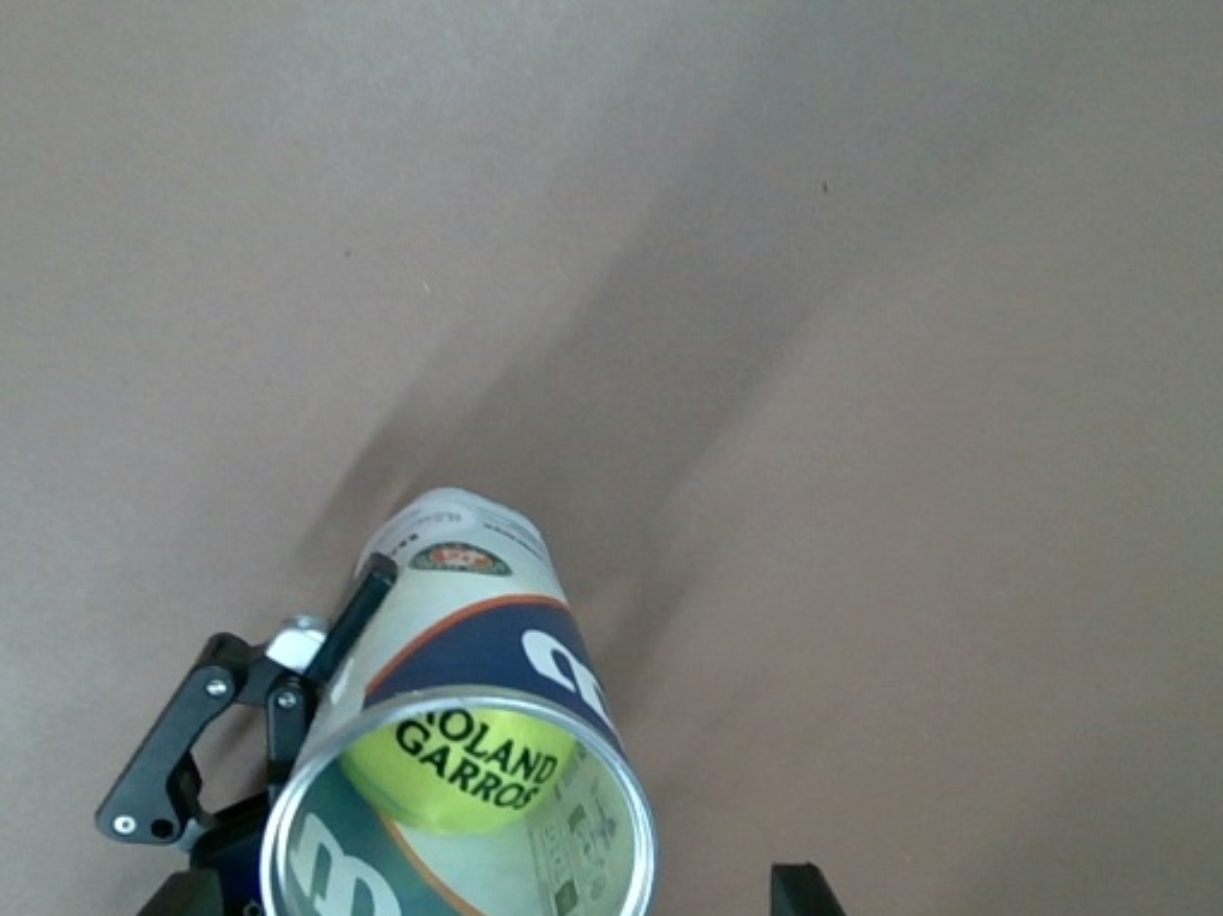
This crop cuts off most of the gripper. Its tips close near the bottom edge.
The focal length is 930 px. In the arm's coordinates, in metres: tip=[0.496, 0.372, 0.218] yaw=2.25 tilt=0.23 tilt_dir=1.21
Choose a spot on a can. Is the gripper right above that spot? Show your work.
Can: pixel (455, 888)
Where the gripper would land: (480, 708)
Offset right in the picture ≈ -0.009 m
Offset up in the picture ≈ -0.045 m
Picture right, in the arm's axes = (cos(yaw), sin(yaw)) = (cos(2.25), sin(2.25)) = (-0.628, 0.778)
Picture up, in the arm's axes = (-sin(yaw), cos(yaw)) = (-0.778, -0.628)
Move = offset right × picture right + offset up × picture up = -0.009 × (-0.628, 0.778) + (-0.045) × (-0.778, -0.628) = (0.041, 0.021) m
Target = tip + move = (0.496, 0.372) + (0.041, 0.021) = (0.537, 0.393) m
Distance to move = √(0.041² + 0.021²) = 0.046 m
Lined up (within 0.02 m)? 0.046 ≥ 0.02, so no
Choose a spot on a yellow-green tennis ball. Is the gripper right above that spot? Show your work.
Yellow-green tennis ball: pixel (450, 770)
Where the gripper would land: (480, 708)
Offset right in the picture ≈ -0.009 m
Offset up in the picture ≈ -0.019 m
Picture right, in the arm's axes = (cos(yaw), sin(yaw)) = (cos(2.25), sin(2.25)) = (-0.628, 0.778)
Picture up, in the arm's axes = (-sin(yaw), cos(yaw)) = (-0.778, -0.628)
Move = offset right × picture right + offset up × picture up = -0.009 × (-0.628, 0.778) + (-0.019) × (-0.778, -0.628) = (0.020, 0.005) m
Target = tip + move = (0.496, 0.372) + (0.020, 0.005) = (0.516, 0.377) m
Distance to move = √(0.020² + 0.005²) = 0.021 m
Lined up (within 0.02 m)? 0.021 ≥ 0.02, so no
